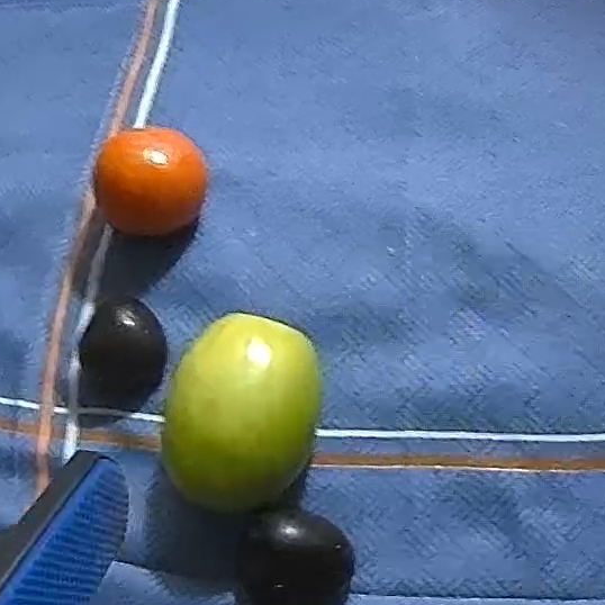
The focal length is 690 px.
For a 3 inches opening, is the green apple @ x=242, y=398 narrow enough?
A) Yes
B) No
A
